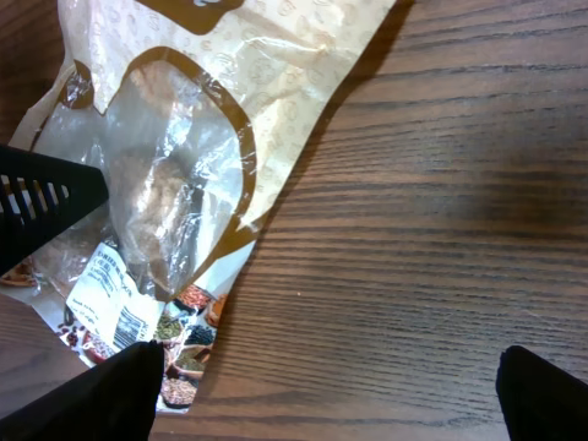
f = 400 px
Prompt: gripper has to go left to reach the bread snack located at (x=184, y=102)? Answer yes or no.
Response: yes

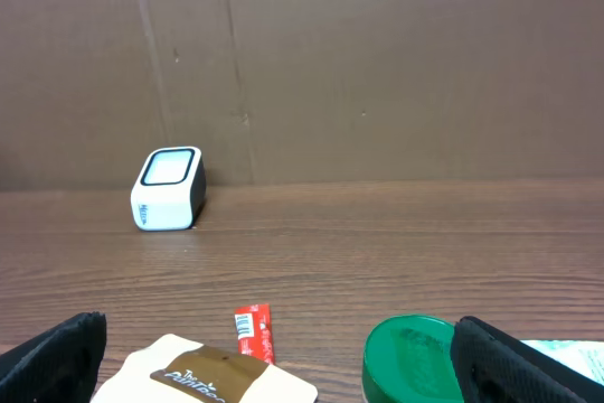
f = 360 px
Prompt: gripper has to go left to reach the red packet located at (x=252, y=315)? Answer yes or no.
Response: yes

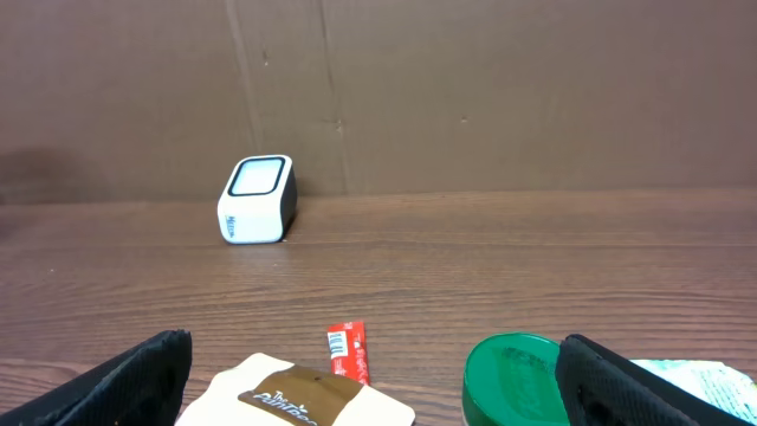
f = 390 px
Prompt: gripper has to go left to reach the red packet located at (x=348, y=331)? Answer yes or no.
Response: yes

